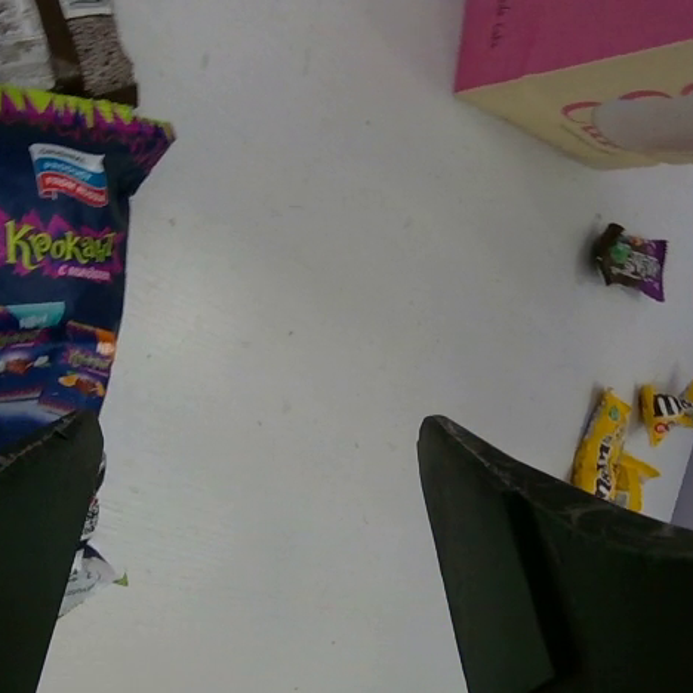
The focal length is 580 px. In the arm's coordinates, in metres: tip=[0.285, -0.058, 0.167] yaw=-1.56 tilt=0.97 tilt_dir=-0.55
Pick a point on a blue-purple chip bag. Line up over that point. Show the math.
Blue-purple chip bag: pixel (0, 206)
Where the gripper would land: (111, 382)
Error right in the picture ≈ -0.039 m
Error up in the picture ≈ 0.063 m
Picture right, in the arm's axes = (cos(yaw), sin(yaw)) = (cos(-1.56), sin(-1.56)) = (0.011, -1.000)
Picture up, in the arm's axes = (-sin(yaw), cos(yaw)) = (1.000, 0.011)
Move = error right × picture right + error up × picture up = -0.039 × (0.011, -1.000) + 0.063 × (1.000, 0.011) = (0.063, 0.040) m
Target = tip + move = (0.285, -0.058) + (0.063, 0.040) = (0.348, -0.018) m
Distance to move = √(0.063² + 0.040²) = 0.075 m
Lined up before the move (within 0.02 m)? 0.075 ≥ 0.02, so no
